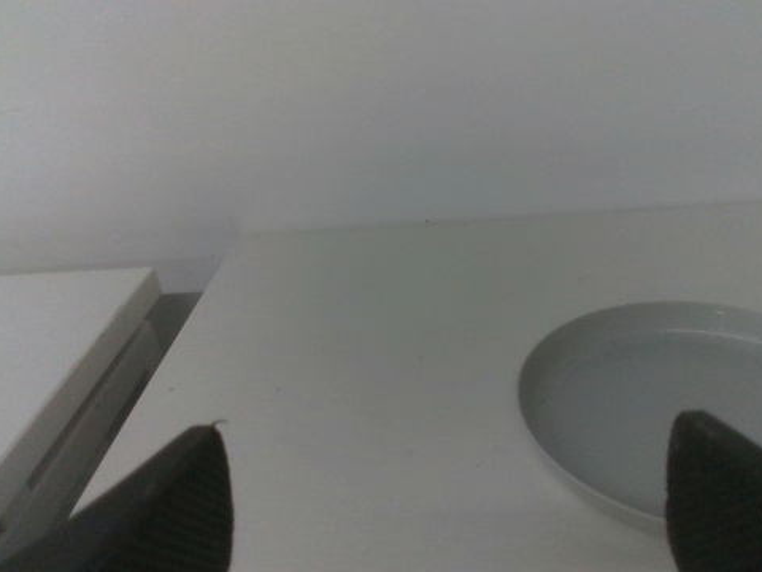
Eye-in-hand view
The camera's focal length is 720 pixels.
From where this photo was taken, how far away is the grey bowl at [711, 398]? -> I'd say 15 inches.
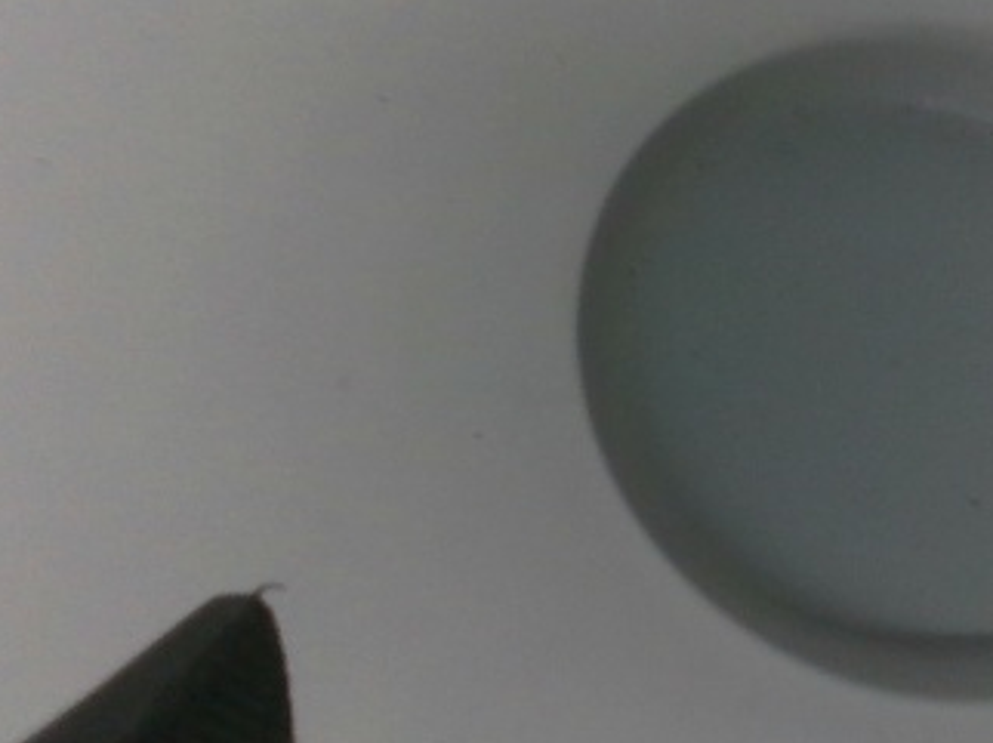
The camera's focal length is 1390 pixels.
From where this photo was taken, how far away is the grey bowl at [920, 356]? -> I'd say 15 inches.
